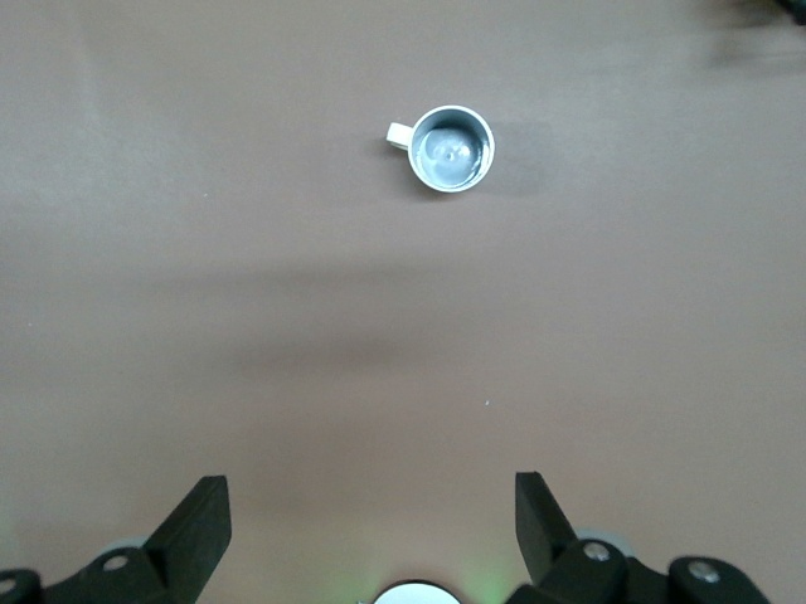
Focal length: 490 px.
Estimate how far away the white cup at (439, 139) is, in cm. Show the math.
True size ~ 9.1 cm
Edges: (430, 111), (458, 191)
Size in pixels = sqrt((458 - 430)**2 + (191 - 111)**2) = 85 px
Distance from the camera = focal length * true size / size in pixels = 490 * 9.1 / 85 = 52.5 cm
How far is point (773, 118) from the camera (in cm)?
52.6
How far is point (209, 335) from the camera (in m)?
0.64
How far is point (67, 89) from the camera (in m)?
0.58
